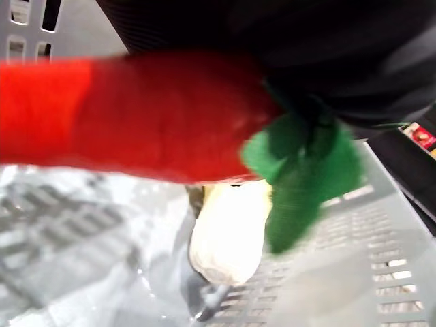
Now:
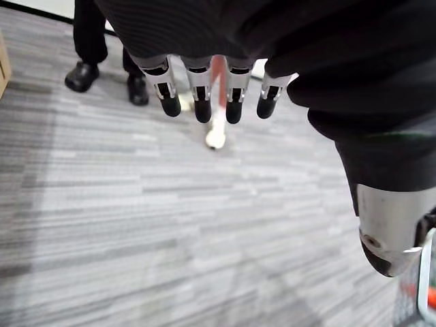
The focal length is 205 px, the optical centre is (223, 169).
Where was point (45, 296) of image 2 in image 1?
out of view
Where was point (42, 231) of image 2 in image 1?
out of view
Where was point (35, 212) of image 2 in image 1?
out of view
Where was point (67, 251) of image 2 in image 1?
out of view
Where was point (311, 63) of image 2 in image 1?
on the gripper
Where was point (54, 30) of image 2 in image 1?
out of view
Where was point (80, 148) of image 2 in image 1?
out of view
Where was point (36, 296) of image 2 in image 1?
out of view
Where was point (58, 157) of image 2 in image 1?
out of view
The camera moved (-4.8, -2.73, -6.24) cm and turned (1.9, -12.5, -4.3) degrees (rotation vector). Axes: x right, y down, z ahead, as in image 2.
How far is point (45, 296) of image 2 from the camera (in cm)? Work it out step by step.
Match in image 1: out of view, so can't triangulate
Estimated depth ~ 55.7 cm
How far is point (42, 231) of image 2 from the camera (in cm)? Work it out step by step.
Match in image 1: out of view, so can't triangulate
Estimated depth ~ 62.4 cm
